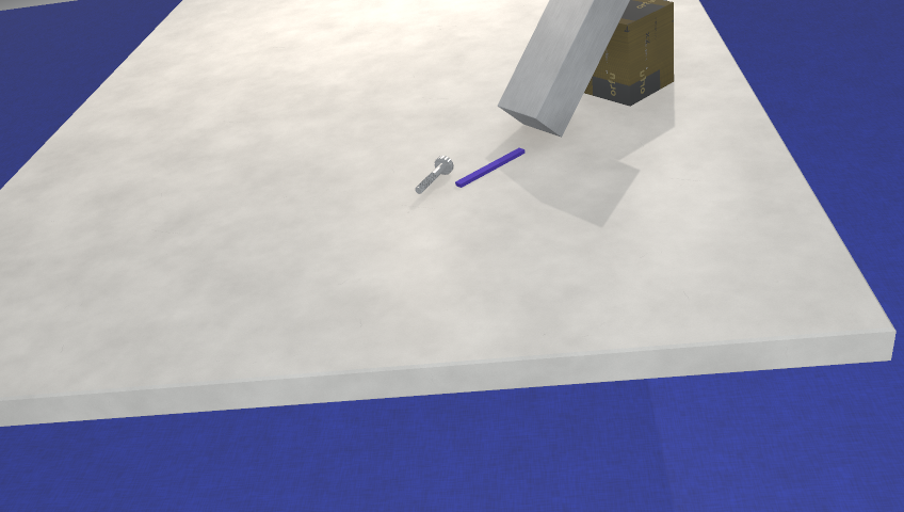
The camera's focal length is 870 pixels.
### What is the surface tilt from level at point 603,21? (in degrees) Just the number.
90

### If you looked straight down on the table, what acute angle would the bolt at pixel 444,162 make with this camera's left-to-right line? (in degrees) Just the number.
62

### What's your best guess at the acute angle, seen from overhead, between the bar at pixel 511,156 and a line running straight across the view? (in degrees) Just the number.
40

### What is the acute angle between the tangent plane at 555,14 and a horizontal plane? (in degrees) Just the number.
44

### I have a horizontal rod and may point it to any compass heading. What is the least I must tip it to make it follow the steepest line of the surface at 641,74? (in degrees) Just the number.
90

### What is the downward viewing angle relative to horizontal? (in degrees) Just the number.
33

